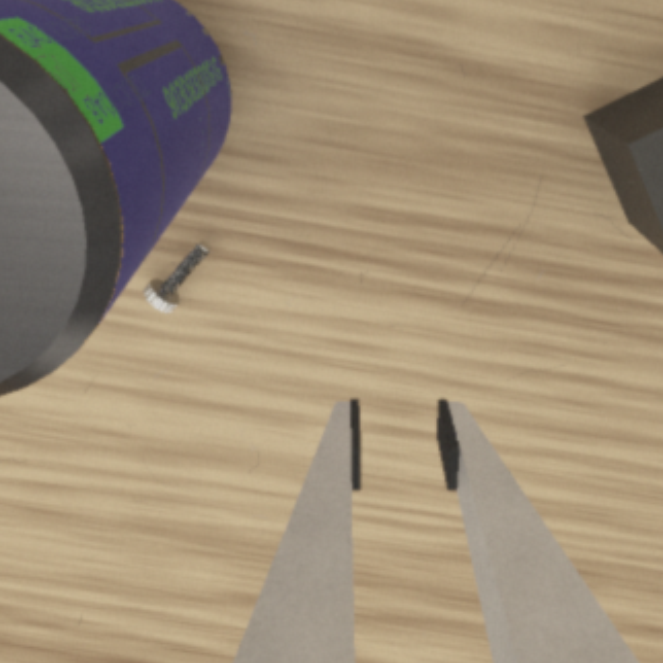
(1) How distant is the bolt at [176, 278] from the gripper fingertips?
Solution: 0.125 metres
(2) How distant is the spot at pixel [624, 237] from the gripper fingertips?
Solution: 0.140 metres
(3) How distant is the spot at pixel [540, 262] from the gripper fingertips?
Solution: 0.127 metres
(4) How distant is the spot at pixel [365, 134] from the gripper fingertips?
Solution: 0.117 metres
